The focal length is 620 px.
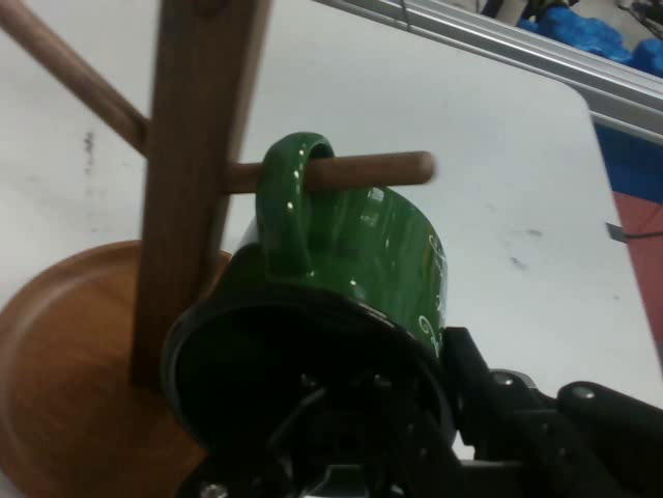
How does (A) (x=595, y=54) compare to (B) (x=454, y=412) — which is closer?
(B) (x=454, y=412)

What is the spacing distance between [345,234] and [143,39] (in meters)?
0.385

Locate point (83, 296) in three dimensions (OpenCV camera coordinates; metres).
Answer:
(-0.119, 0.023, 0.303)

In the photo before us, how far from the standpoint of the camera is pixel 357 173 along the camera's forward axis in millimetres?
170

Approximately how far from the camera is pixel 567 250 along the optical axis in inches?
17.67

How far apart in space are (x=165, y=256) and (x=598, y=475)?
146 mm

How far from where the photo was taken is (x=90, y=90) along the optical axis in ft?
0.582

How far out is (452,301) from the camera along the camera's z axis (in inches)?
15.21

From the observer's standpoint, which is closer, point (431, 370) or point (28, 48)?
point (431, 370)

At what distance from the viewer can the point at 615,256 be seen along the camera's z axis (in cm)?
45.8

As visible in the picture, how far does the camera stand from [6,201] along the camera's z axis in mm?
347

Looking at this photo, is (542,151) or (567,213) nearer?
(567,213)

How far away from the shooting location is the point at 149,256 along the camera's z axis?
0.207 metres

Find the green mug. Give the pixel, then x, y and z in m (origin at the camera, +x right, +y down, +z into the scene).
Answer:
[383, 249], at (0.014, 0.000, 0.165)

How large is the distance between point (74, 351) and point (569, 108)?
486 mm

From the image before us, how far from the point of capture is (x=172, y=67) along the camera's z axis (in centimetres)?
15.4

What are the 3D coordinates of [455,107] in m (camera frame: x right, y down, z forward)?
(0.105, -0.120, 0.536)

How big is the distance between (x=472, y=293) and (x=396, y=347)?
25.6 centimetres
